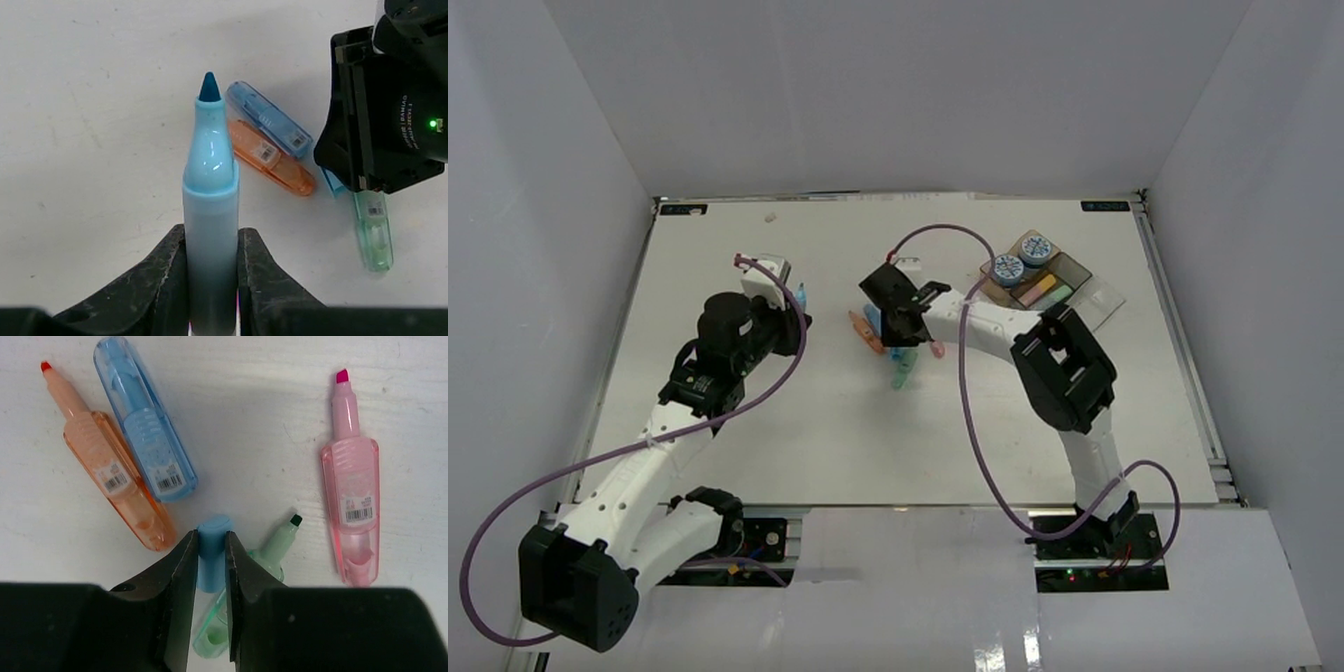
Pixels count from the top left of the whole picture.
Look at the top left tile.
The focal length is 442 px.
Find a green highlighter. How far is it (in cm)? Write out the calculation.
Location: (374, 234)
Opposite edges: (356, 234), (388, 229)
Apparent size = √((388 − 356)² + (234 − 229)²) = 32 px
Actual size ≈ 2.6 cm
Distance from the camera = focal length × actual size ÷ apparent size = 442 × 2.6 ÷ 32 = 35.9 cm
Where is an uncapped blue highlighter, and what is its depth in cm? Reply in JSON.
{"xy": [210, 167], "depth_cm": 10.5}
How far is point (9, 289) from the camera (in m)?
0.306
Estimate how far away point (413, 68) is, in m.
0.234
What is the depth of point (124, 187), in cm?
34.1
